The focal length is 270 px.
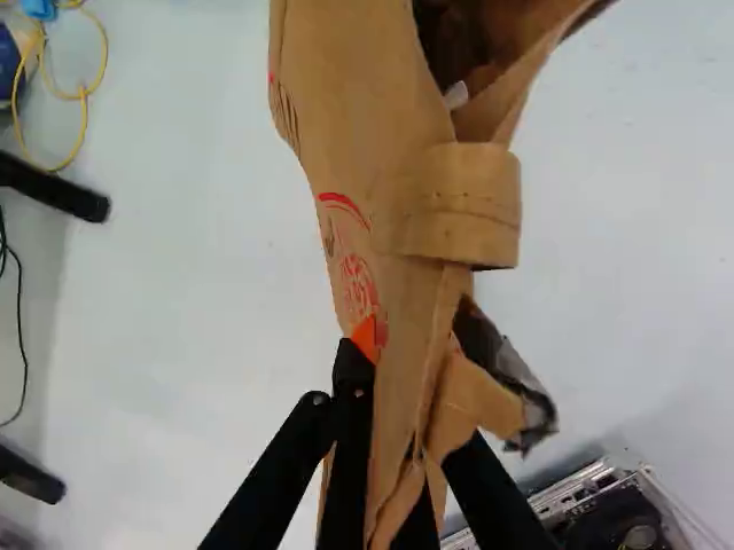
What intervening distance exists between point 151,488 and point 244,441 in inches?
13.41

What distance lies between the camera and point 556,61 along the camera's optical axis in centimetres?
49.7

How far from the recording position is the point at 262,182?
23.20 inches

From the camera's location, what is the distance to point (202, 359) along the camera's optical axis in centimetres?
66.4

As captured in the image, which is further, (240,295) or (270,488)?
(240,295)

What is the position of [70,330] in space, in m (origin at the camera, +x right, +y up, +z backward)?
(-0.803, -0.116, -0.697)

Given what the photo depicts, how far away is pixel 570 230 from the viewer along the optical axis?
54.0cm

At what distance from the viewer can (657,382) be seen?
1.841 feet

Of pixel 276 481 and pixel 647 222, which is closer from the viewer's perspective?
pixel 276 481

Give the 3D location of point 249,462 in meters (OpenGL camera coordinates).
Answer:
(-0.324, -0.447, -0.690)

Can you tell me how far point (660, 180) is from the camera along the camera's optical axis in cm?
50.9

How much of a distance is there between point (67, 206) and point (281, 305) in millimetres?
538

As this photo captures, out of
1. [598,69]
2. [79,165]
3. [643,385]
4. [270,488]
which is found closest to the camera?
[270,488]

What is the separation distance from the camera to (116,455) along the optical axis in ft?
2.415

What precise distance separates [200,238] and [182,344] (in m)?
0.263

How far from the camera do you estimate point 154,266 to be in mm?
643

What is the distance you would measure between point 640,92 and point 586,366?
0.540 metres

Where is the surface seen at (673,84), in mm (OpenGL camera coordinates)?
(553, 377, -482)

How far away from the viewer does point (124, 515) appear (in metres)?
0.763

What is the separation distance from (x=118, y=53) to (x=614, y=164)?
1070 mm

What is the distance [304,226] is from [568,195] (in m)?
0.536

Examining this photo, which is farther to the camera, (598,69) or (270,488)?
(598,69)

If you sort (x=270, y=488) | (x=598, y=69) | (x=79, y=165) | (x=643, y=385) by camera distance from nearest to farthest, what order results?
(x=270, y=488)
(x=598, y=69)
(x=643, y=385)
(x=79, y=165)
